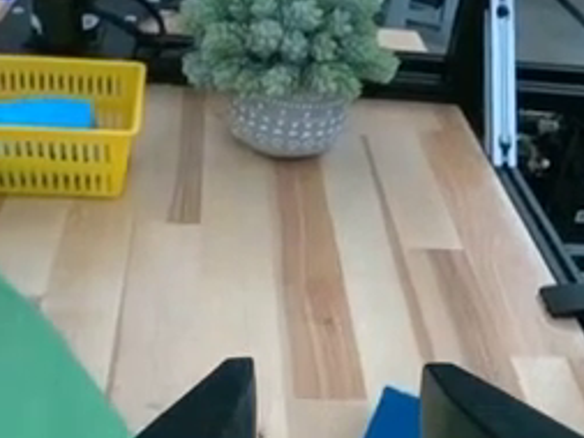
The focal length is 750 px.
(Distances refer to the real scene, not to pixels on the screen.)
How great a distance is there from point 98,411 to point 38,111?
0.751 feet

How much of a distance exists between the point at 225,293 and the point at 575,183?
0.451 meters

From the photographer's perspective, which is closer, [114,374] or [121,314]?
[114,374]

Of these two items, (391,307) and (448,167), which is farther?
(448,167)

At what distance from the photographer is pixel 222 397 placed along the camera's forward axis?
0.290ft

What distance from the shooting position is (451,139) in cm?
65.2

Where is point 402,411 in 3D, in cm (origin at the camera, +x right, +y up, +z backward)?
(5.4, -9.5, -36.3)

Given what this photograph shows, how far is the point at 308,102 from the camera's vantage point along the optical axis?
53.4 centimetres

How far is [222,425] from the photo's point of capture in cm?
8.0

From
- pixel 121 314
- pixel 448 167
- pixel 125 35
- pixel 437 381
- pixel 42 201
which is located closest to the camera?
pixel 437 381

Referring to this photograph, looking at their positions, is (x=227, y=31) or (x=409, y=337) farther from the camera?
(x=227, y=31)

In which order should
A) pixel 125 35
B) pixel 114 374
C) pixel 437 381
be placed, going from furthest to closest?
pixel 125 35 > pixel 114 374 > pixel 437 381

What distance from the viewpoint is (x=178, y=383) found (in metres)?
0.379

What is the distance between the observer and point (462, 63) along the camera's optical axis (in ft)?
2.253

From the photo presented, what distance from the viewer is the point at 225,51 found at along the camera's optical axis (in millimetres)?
522

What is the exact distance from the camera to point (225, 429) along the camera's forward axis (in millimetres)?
78

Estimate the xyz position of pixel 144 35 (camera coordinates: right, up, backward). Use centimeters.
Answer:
(-13.4, 16.5, -68.5)

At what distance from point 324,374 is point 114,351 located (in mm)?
113

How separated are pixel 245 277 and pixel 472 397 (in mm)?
372

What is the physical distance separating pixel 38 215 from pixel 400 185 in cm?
26.3

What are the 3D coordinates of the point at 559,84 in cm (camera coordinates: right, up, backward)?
(25.5, 12.8, -72.7)

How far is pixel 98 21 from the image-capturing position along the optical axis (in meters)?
0.672

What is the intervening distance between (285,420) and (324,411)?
21 millimetres
